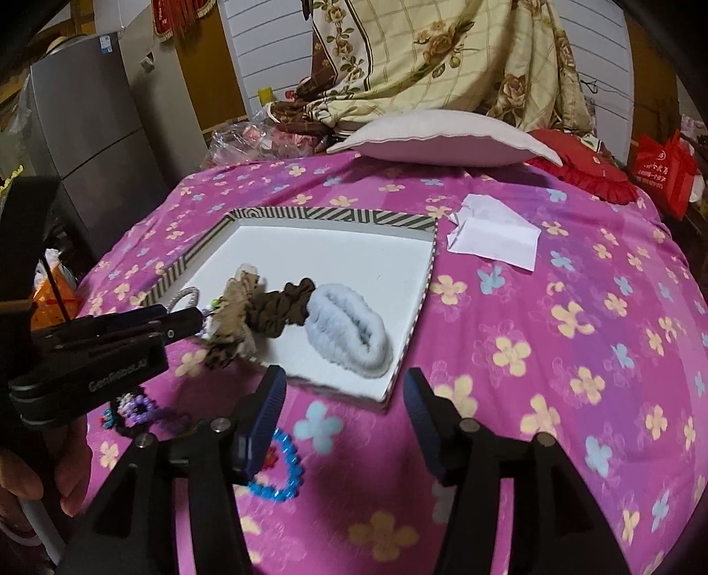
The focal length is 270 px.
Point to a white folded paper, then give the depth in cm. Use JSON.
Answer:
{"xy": [491, 232], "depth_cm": 29.3}

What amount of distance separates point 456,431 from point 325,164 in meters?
0.646

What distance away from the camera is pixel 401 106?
2.153 ft

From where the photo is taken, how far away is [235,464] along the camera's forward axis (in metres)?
0.065

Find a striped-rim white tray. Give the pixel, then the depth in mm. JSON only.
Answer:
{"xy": [310, 215], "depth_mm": 366}

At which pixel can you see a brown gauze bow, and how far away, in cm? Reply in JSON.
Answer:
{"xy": [235, 310], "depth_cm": 22.5}

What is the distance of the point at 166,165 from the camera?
1.333 metres

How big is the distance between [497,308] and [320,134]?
801mm

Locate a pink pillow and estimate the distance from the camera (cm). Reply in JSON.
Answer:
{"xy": [443, 139], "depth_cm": 37.3}

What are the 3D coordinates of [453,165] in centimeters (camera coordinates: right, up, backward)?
(22.3, 27.1, -45.5)

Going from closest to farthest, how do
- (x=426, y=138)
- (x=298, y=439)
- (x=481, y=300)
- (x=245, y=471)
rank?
(x=245, y=471), (x=298, y=439), (x=481, y=300), (x=426, y=138)

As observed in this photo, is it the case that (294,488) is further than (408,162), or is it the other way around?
(408,162)

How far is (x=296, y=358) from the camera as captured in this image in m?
0.240

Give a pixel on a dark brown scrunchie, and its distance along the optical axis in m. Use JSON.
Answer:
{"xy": [279, 308], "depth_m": 0.256}

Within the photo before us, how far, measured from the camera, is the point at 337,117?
0.690 m

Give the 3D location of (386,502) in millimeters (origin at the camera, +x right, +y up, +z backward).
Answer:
(31, -137, -146)

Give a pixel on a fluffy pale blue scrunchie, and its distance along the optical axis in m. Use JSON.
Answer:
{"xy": [350, 330], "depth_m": 0.198}

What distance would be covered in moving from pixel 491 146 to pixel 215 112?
132.7 cm

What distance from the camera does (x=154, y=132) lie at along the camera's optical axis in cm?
115.6

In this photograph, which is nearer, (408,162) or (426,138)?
(426,138)

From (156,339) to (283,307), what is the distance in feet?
0.512

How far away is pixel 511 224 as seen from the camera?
28.6 centimetres

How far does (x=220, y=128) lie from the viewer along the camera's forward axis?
0.726m
